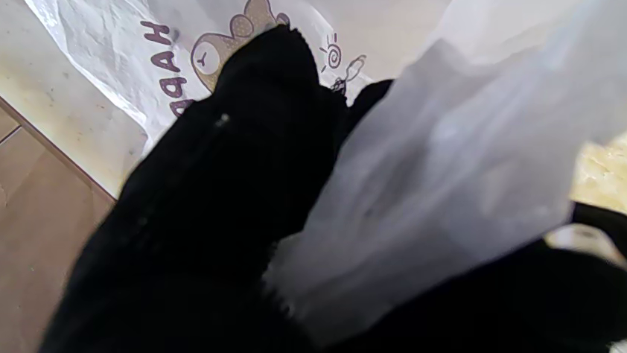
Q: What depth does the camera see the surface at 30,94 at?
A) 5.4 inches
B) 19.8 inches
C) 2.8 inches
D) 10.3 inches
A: B
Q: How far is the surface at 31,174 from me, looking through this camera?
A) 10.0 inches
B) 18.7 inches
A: B
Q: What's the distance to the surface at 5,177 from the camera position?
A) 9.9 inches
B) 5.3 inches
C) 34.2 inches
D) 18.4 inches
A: D
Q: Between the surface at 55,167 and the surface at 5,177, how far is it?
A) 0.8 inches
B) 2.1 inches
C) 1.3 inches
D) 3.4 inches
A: B
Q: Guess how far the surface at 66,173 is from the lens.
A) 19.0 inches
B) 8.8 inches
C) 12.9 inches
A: A
